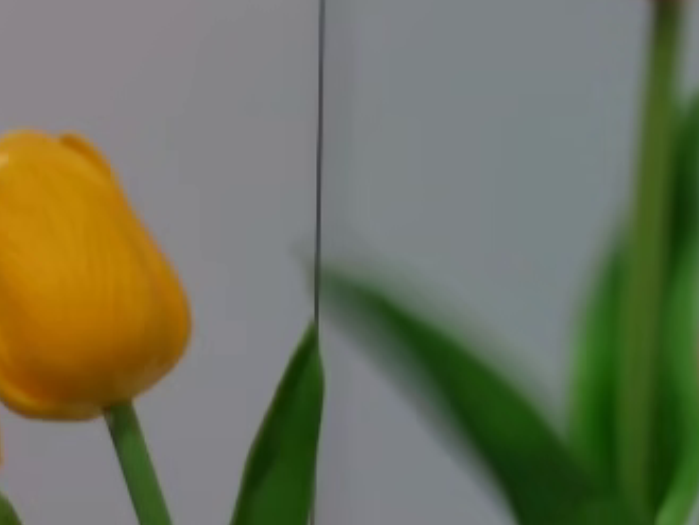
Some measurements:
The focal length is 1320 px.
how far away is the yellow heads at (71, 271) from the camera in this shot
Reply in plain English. The yellow heads at (71, 271) lies at roughly 19.5 cm from the camera.
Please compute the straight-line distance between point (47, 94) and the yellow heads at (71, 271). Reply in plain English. The straight-line distance between point (47, 94) and the yellow heads at (71, 271) is 55.0 cm.
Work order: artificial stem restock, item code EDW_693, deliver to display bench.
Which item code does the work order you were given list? EDW_693
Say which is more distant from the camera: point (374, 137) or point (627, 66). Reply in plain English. Seen from the camera, of point (374, 137) and point (627, 66) the further one is point (374, 137).
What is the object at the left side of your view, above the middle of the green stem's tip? A yellow-orange tulip flower
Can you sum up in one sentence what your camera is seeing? A yellow-orange tulip and several green leaves and stems, some of them blurry, stand in front of a plain grey background with a thin dark vertical line.
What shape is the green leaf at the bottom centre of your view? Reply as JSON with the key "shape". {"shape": "narrow and pointed"}
